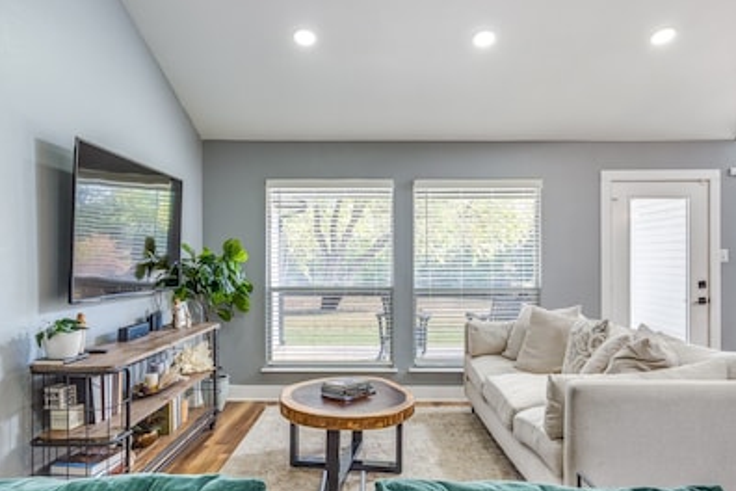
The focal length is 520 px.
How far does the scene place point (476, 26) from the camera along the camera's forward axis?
367 centimetres

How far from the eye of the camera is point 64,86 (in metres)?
2.79

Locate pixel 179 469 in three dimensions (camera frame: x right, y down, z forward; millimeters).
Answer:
(-1172, 1393, 3129)

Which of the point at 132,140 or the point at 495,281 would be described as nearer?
the point at 132,140

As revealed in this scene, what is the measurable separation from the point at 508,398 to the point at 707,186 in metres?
3.29

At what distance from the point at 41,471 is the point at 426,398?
10.3 ft

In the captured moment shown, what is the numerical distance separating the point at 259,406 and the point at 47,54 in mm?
3134

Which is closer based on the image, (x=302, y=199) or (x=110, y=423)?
(x=110, y=423)

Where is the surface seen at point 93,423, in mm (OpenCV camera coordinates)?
(-1355, 880, 2491)

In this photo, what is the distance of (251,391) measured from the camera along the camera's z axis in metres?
4.76

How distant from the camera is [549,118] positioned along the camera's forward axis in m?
4.66

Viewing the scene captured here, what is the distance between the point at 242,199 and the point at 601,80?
10.5 feet

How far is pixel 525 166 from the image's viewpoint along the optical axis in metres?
4.95

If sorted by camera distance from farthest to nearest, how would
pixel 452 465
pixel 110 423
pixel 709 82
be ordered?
pixel 709 82, pixel 452 465, pixel 110 423

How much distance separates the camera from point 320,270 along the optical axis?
487cm

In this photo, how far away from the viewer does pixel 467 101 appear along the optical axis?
442 cm

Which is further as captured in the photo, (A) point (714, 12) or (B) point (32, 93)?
(A) point (714, 12)

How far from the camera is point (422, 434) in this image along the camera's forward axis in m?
3.73

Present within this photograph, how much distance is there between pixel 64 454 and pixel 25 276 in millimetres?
925

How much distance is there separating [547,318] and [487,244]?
1.22m

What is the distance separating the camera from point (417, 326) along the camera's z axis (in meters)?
4.86

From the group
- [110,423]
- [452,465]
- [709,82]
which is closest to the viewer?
[110,423]

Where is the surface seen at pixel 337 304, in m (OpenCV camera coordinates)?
(-0.29, 0.56, 4.85)
